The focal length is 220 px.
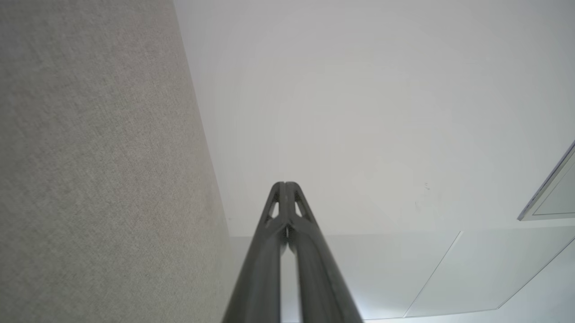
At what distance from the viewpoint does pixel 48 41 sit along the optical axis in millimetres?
129

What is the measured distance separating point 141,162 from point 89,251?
8.7 cm

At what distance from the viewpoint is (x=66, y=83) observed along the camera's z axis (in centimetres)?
14.2

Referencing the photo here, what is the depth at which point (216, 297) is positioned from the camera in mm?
419

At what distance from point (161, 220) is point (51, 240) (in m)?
0.117

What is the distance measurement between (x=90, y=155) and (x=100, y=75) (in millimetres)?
65

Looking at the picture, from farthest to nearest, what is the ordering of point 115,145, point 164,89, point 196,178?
point 196,178 → point 164,89 → point 115,145

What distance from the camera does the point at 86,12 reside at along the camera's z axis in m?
0.157

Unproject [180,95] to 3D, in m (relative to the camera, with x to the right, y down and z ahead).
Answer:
(-0.148, -0.079, 0.306)

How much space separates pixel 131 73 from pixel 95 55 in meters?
0.040

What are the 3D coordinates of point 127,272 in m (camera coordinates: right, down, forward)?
(-0.142, 0.108, 0.191)

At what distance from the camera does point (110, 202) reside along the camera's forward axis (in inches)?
6.87

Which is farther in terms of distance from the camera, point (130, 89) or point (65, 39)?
point (130, 89)

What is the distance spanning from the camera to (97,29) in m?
0.168

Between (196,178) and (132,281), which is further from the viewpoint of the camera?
(196,178)

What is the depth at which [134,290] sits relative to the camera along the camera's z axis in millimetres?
199

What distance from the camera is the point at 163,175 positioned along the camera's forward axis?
250 millimetres

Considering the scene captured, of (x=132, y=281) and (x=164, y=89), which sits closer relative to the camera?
(x=132, y=281)

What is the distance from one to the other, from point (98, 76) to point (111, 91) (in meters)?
0.016

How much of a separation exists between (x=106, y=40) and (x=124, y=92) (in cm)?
4.3

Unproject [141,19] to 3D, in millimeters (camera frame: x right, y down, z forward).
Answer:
(-151, -138, 224)

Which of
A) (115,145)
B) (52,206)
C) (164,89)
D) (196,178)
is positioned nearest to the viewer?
(52,206)

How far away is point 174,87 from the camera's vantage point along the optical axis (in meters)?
0.288
